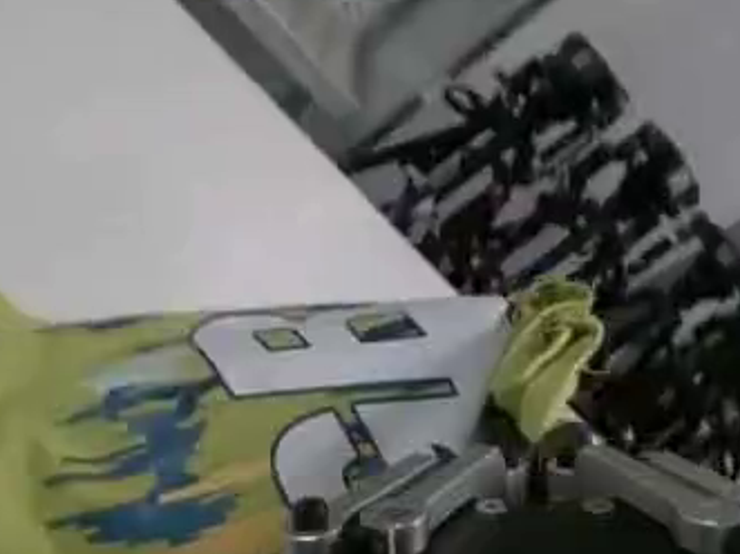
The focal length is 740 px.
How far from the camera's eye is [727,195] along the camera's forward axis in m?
1.83

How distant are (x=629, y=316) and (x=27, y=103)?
135.8 centimetres

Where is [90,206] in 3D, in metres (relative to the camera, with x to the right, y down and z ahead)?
(-0.124, -0.032, 0.355)

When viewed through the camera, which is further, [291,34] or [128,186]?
[291,34]

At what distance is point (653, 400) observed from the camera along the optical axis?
154.3cm

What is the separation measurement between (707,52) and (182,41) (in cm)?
146.6

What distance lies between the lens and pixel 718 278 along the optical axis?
1.41 meters

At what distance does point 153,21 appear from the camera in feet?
1.69

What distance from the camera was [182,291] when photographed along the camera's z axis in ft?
1.21

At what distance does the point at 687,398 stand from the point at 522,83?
0.80 m

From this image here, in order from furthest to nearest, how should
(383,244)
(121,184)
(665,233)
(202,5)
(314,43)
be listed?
(665,233) > (202,5) > (314,43) > (383,244) > (121,184)

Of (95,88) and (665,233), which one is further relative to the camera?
(665,233)

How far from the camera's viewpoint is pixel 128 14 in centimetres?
49.2

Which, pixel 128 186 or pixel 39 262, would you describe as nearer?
pixel 39 262

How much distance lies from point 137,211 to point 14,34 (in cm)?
10.5

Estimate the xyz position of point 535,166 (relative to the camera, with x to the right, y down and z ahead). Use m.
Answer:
(0.261, -0.173, 1.128)

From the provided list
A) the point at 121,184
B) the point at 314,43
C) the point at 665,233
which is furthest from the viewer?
the point at 665,233

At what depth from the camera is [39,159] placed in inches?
13.65

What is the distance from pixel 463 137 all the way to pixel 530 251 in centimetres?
25.9

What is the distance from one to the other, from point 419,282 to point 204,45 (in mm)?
247

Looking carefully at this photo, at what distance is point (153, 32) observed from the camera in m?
0.51

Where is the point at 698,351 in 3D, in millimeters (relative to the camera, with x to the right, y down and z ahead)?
(726, 167, 1545)

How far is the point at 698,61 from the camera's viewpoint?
162.7 centimetres
